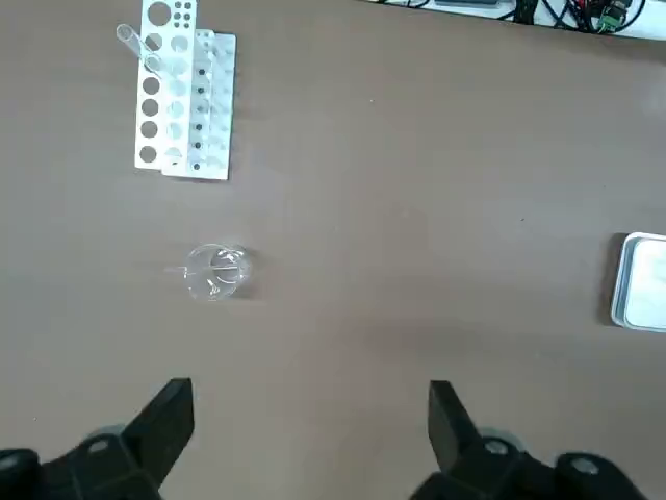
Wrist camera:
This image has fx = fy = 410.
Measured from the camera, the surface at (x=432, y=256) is 0.64m away.
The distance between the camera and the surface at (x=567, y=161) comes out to 0.63m.
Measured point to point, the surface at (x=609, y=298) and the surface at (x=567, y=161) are 0.23m apart.
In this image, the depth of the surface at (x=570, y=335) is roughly 0.65m.
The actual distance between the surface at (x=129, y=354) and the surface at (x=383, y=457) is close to 0.44m.
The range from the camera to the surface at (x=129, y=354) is 0.64m.
